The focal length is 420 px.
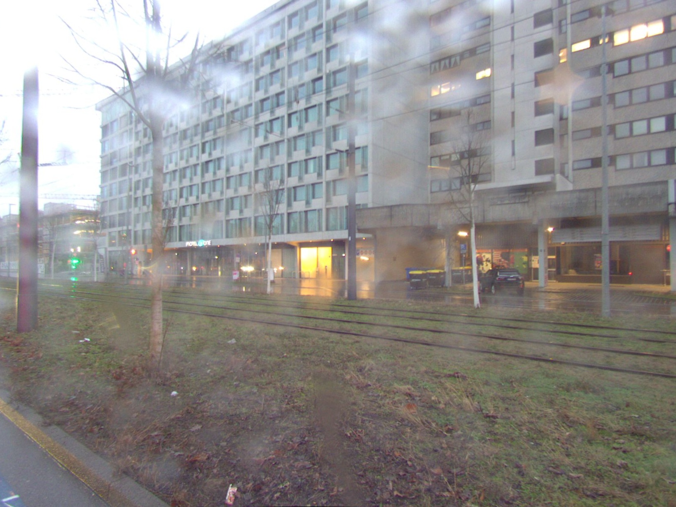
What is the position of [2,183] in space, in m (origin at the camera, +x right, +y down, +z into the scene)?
(-10.30, -2.08, 12.27)

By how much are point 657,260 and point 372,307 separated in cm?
2923

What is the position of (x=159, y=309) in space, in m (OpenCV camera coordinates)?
(-5.64, 1.72, 12.99)

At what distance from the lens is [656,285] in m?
31.5

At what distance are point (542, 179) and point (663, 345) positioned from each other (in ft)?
107

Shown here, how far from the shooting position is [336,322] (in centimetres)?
1016

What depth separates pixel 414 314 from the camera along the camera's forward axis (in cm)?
1215

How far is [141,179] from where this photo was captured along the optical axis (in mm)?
69574

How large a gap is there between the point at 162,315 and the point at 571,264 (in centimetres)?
3778

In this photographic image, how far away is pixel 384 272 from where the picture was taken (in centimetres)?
4202

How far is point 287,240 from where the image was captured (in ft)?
157

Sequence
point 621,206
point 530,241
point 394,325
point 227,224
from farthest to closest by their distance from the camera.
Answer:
point 227,224, point 530,241, point 621,206, point 394,325

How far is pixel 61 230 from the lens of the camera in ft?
128

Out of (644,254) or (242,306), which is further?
(644,254)

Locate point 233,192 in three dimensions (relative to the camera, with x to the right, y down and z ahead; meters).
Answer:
(-13.78, -7.75, 54.31)

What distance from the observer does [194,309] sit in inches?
506

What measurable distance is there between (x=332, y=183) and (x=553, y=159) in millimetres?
20991

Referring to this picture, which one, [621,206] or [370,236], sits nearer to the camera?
[621,206]

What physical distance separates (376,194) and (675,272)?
77.7 ft

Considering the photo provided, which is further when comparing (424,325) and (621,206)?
(621,206)

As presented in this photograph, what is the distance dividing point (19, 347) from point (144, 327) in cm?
278

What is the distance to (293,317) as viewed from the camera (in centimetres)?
1122

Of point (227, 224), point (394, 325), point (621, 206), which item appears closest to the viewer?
point (394, 325)
